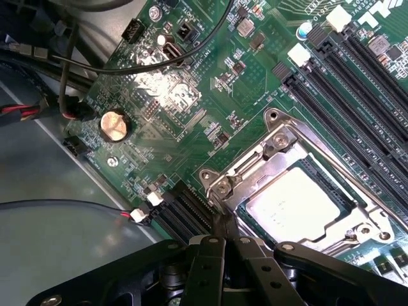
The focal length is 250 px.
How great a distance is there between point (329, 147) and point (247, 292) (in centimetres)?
9.4

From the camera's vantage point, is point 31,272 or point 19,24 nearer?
point 31,272

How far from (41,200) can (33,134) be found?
56 mm

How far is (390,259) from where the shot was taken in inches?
5.81

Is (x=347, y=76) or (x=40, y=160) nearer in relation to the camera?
(x=347, y=76)

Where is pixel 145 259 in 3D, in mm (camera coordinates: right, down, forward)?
(-22, 41, 95)

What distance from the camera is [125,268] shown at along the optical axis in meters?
0.088

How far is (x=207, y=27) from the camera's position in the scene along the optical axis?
0.140 meters

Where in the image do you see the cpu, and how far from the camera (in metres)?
(290, 204), 0.147 metres

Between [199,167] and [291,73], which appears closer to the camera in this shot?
[291,73]

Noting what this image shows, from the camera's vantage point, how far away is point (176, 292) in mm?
101

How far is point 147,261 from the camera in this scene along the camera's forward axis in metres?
0.094

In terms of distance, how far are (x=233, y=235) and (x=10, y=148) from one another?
0.476 feet

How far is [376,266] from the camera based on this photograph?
0.151 meters

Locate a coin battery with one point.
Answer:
(115, 124)

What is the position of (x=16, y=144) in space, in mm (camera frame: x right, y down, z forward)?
(-120, -6, 159)

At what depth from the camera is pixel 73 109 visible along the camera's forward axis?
6.26 inches

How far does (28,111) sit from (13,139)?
0.031 m

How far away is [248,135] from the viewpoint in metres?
0.151
